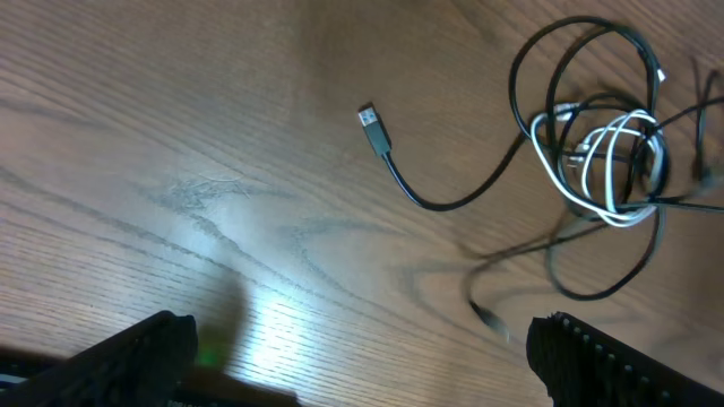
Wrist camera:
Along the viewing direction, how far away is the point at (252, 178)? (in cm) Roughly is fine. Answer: 30 cm
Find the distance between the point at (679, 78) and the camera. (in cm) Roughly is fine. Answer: 35 cm
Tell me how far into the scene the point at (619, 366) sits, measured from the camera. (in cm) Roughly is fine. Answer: 7 cm
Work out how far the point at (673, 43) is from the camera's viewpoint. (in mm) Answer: 344 mm
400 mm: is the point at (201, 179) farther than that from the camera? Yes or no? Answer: no
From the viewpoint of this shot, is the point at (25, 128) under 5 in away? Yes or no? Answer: no
